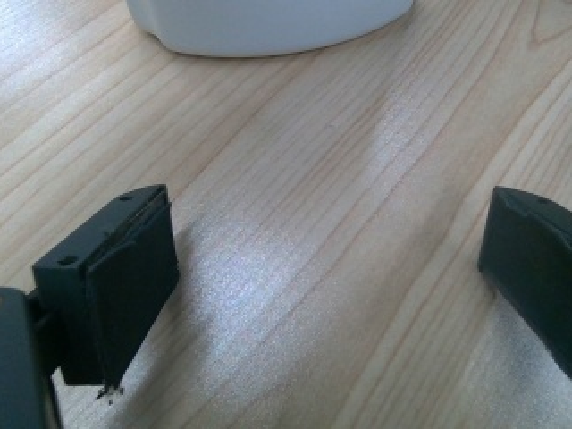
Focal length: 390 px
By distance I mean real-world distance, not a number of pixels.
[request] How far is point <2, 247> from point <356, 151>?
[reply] The distance from point <2, 247> to point <356, 151> is 101 millimetres.
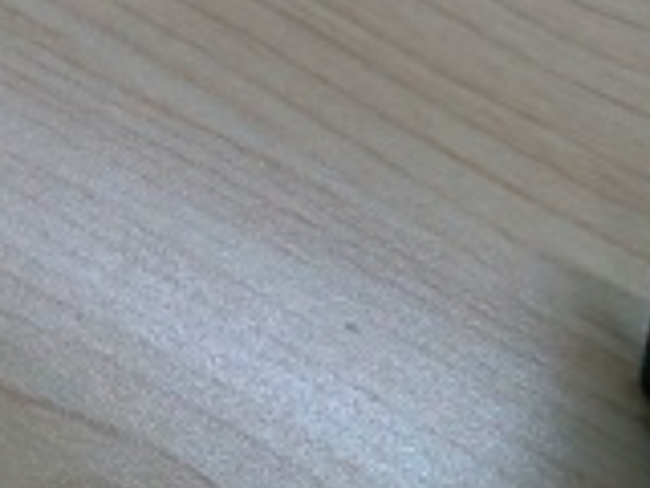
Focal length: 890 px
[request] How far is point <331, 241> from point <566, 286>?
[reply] The distance from point <331, 241> to point <566, 286> is 27 millimetres.
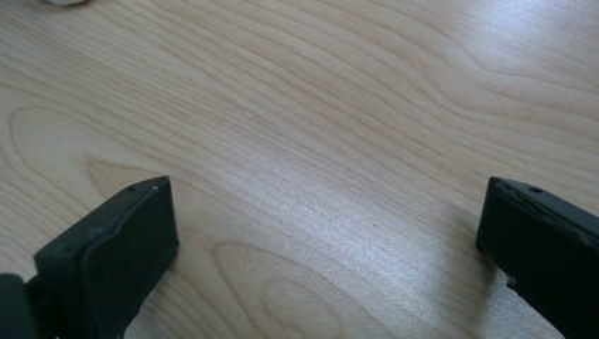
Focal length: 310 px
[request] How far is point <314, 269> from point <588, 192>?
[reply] The distance from point <314, 269> to point <588, 192> is 98 millimetres.
